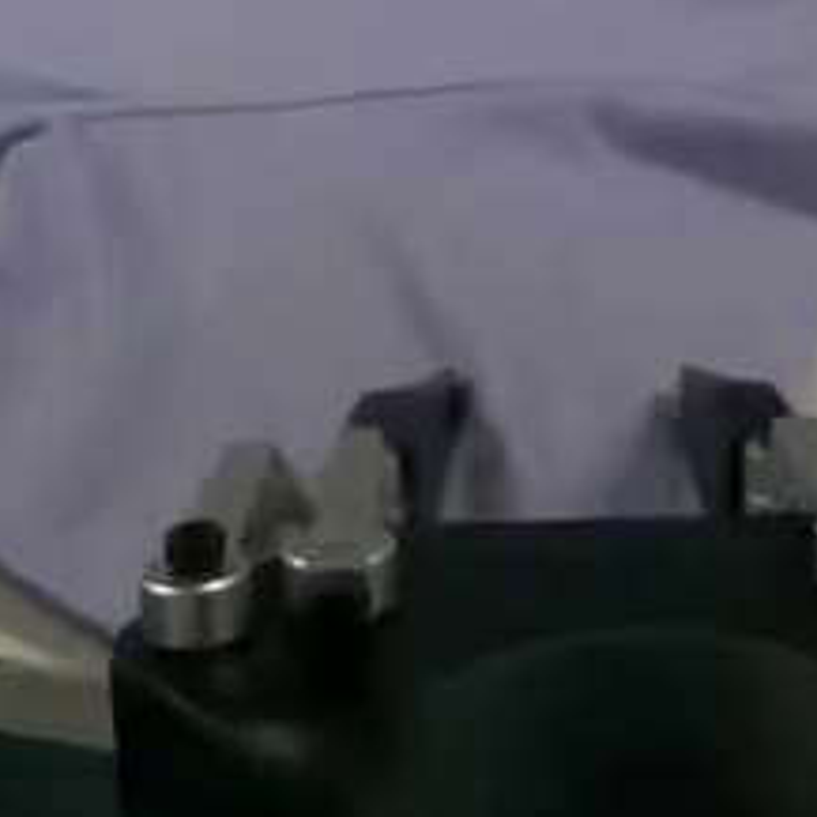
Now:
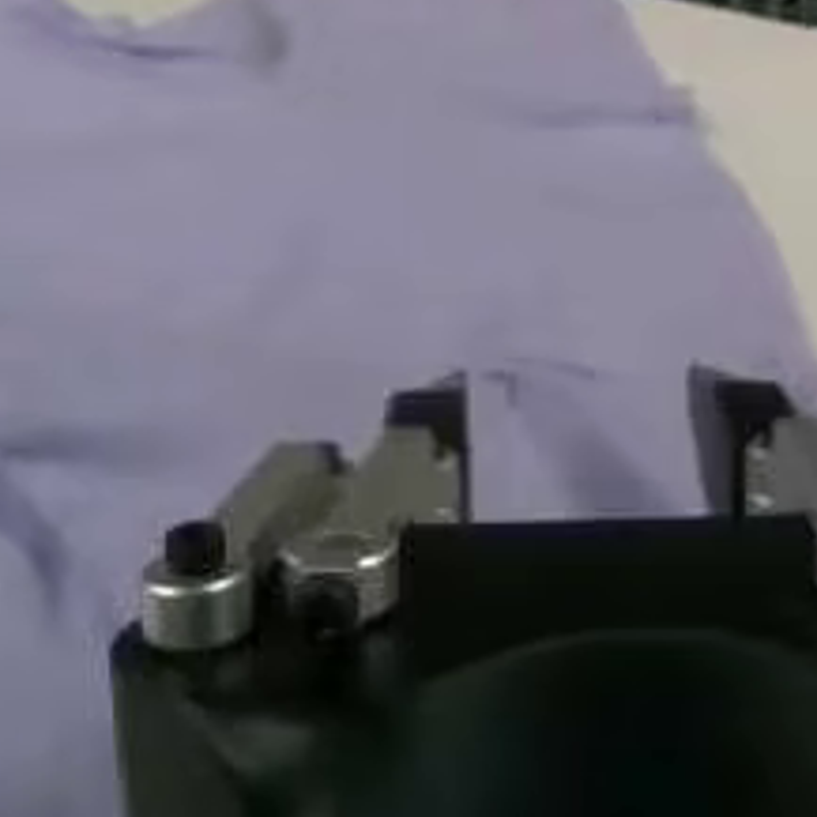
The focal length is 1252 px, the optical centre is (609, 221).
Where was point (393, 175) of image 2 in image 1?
out of view
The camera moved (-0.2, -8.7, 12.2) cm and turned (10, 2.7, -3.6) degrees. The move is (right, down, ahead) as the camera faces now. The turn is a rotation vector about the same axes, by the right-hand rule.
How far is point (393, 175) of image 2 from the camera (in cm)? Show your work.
Match in image 1: out of view, so can't triangulate
Depth by eye ≈ 38.5 cm
